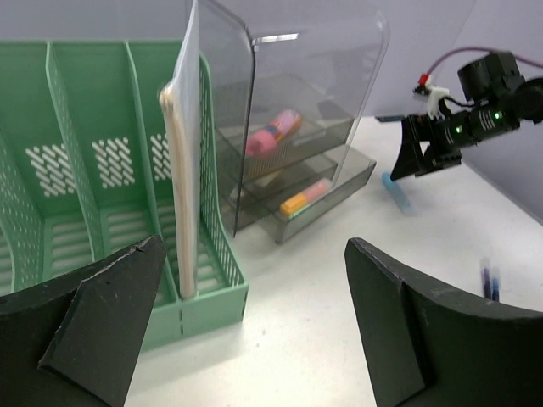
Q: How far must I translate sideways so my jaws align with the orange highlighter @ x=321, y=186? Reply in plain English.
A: Looks like 0.098 meters right.
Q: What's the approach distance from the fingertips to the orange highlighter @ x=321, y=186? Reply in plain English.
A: I'd say 0.304 meters.
